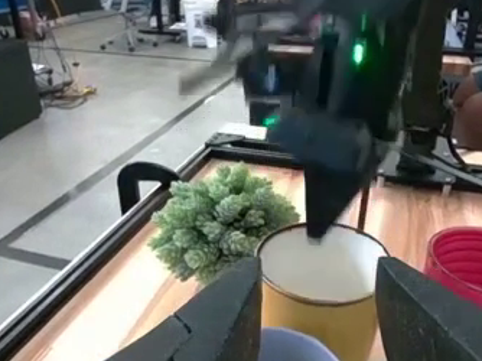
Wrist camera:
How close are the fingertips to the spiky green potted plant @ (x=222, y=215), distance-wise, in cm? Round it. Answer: 35
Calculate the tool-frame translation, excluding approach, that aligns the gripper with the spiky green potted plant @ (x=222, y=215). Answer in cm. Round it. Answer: 7 to the left and 12 down
